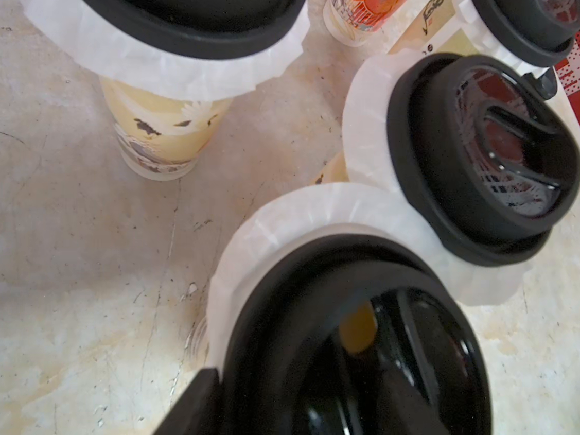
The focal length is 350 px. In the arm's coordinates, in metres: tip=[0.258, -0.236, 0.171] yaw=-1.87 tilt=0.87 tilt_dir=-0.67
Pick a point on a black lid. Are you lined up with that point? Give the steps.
Black lid: pixel (353, 366)
Going straight down, the gripper lands at: (296, 386)
Gap right in the image ~ 0.010 m
Gap up in the image ~ 0.006 m
Image right, in the arm's axes = (cos(yaw), sin(yaw)) = (cos(-1.87), sin(-1.87)) = (-0.295, -0.956)
Image up, in the arm's axes = (-sin(yaw), cos(yaw)) = (0.956, -0.295)
Move = gap right * image right + gap up * image up = 0.010 * (-0.295, -0.956) + 0.006 * (0.956, -0.295) = (0.003, -0.011) m
New position = tip + move = (0.258, -0.236) + (0.003, -0.011) = (0.261, -0.247) m
Length of the move = sqrt(0.003**2 + (-0.011)**2) = 0.011 m
Lined up (within 0.02 m)? 0.011 < 0.02, so yes
